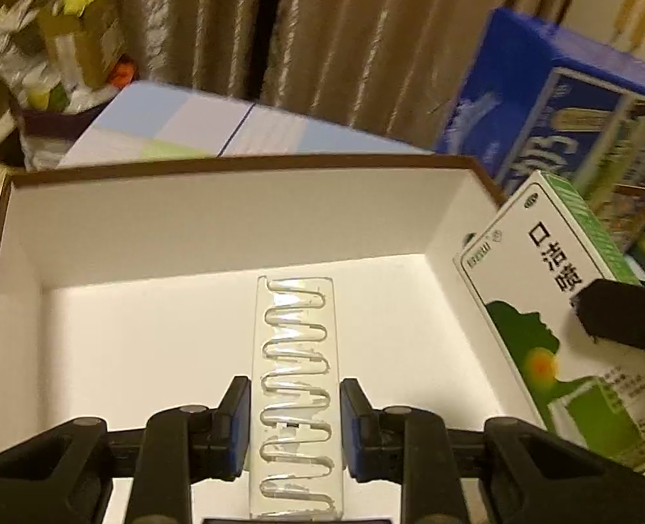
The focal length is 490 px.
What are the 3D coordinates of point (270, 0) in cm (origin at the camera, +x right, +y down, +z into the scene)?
(-14.7, -78.7, 130.5)

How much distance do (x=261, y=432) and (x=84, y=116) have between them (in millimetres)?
945

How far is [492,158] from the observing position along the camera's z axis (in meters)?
0.377

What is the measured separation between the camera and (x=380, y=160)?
34.7cm

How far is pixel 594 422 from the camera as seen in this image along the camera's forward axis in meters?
0.136

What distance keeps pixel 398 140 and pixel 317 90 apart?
0.313 metres

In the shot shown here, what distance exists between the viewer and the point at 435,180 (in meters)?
0.378

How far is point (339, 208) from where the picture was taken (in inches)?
14.51

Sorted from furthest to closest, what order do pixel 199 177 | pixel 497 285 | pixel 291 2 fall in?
pixel 291 2
pixel 199 177
pixel 497 285

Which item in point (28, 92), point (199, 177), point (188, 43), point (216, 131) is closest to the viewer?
point (199, 177)

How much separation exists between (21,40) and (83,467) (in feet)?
3.465

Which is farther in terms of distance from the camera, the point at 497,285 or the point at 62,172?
the point at 62,172

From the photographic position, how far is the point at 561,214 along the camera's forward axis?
154 mm

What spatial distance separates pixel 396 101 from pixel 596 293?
1.470m

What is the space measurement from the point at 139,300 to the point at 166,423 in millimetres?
282

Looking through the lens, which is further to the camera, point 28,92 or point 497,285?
point 28,92

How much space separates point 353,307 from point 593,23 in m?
1.026

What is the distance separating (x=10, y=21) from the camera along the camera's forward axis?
0.747 m

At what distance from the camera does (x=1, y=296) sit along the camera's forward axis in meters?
0.226

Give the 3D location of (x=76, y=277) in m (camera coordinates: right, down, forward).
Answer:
(-0.187, 0.012, 0.338)

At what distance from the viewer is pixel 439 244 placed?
430mm

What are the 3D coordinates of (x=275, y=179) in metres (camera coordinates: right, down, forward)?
(-0.032, -0.056, 0.326)

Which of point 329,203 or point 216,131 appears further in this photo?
point 216,131
